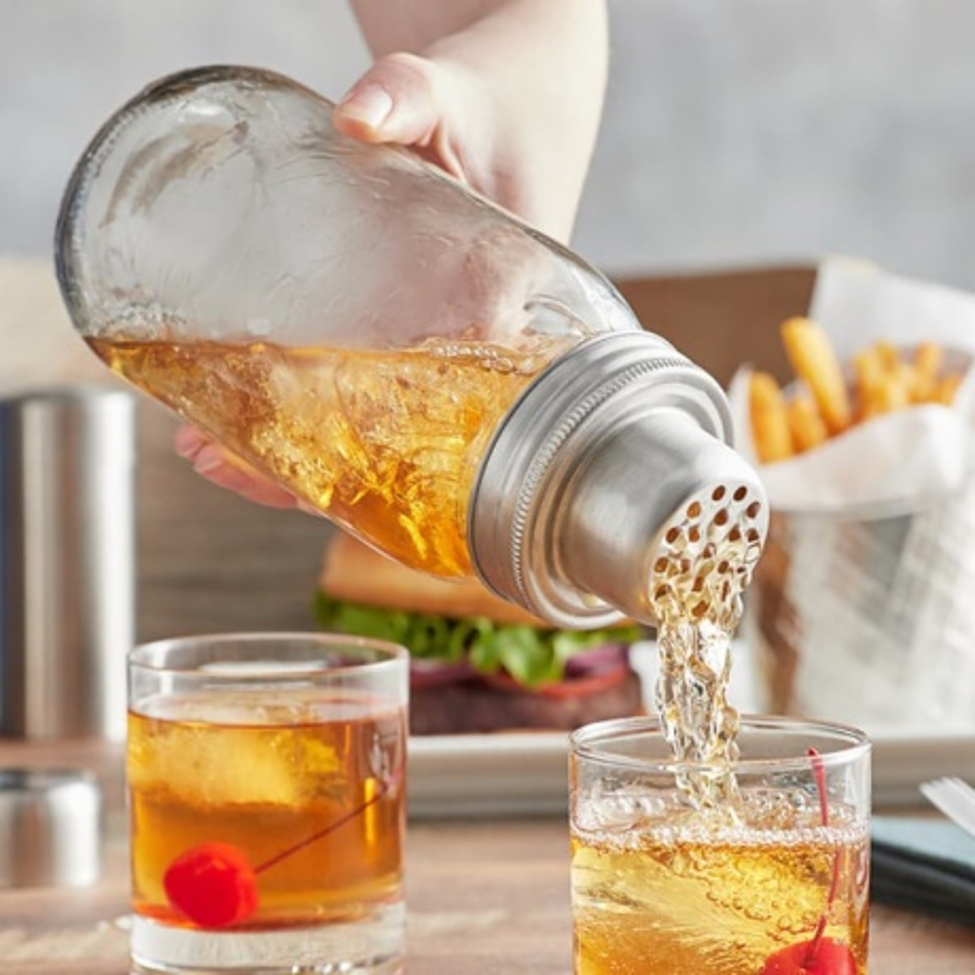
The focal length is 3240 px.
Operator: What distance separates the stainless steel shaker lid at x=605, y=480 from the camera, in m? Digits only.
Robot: 0.696
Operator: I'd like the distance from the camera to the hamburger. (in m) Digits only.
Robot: 1.283
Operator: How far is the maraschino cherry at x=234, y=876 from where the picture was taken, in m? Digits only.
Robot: 0.789
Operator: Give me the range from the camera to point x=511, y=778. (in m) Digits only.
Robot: 1.057
